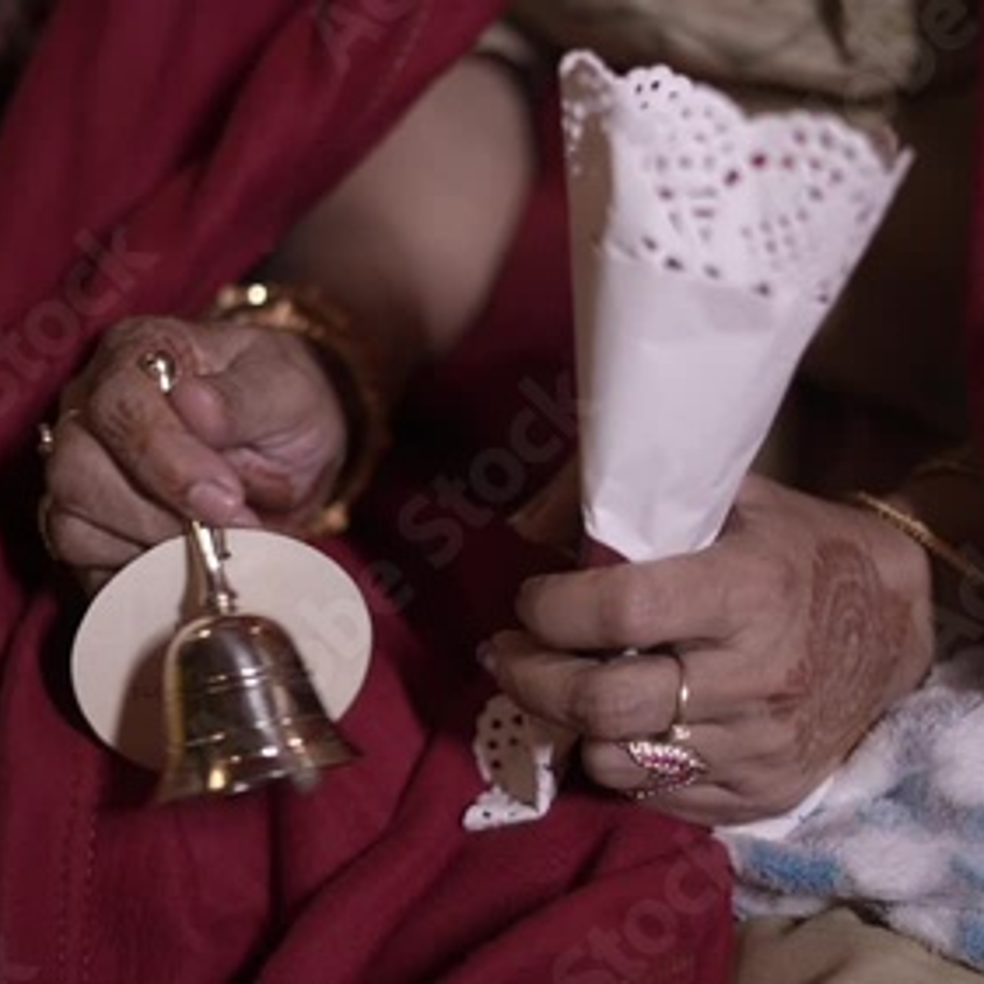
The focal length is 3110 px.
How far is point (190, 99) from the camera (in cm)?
74.6
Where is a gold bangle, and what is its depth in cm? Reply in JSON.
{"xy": [337, 369], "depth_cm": 73.3}
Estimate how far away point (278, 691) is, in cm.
62.3
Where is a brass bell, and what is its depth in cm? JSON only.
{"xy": [236, 688], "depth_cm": 62.2}
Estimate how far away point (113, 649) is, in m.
0.666
